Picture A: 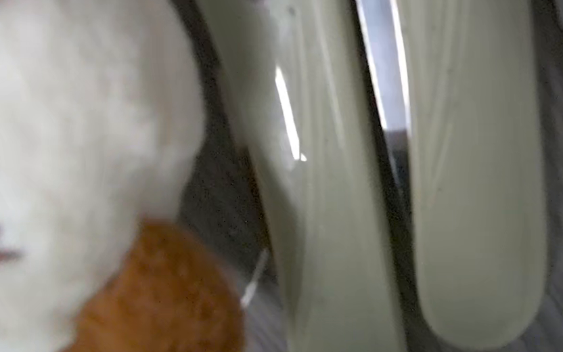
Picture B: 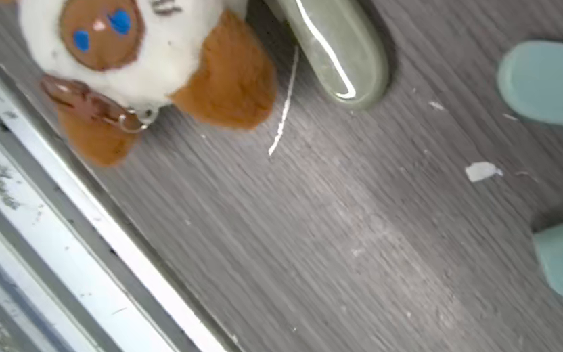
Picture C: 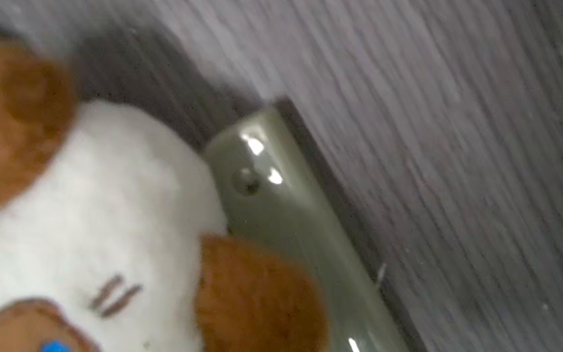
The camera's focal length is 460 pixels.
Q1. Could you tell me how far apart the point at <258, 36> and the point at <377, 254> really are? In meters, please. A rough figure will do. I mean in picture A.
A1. 0.04 m

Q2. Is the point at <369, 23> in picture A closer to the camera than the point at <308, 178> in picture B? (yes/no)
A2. yes

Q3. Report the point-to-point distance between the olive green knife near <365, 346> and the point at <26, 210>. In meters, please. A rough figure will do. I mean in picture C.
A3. 0.08 m

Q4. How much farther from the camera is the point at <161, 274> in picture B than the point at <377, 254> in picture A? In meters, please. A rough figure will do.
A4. 0.12 m

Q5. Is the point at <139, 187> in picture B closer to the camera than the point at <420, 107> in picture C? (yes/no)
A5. no

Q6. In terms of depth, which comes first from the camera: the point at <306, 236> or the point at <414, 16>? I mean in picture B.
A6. the point at <414, 16>

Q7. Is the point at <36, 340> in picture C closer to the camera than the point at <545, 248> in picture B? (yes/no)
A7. yes

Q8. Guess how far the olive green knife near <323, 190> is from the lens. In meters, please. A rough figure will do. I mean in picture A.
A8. 0.07 m

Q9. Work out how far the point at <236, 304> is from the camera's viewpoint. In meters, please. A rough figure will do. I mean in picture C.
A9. 0.08 m

